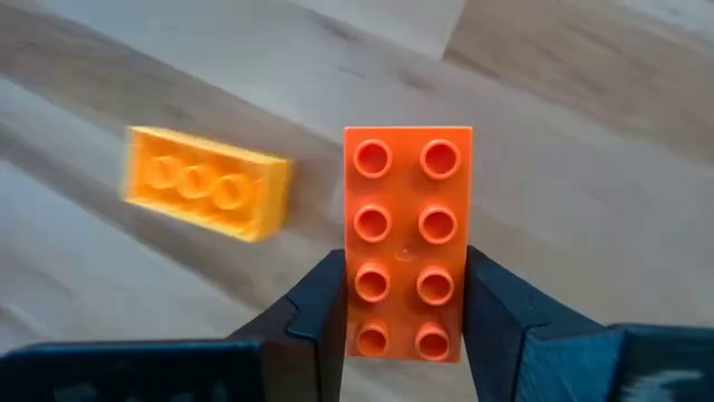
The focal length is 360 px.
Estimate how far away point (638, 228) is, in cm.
12.2
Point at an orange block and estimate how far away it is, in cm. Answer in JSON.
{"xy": [406, 239], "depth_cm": 8.9}
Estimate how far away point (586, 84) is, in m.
0.120
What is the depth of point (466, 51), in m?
0.128
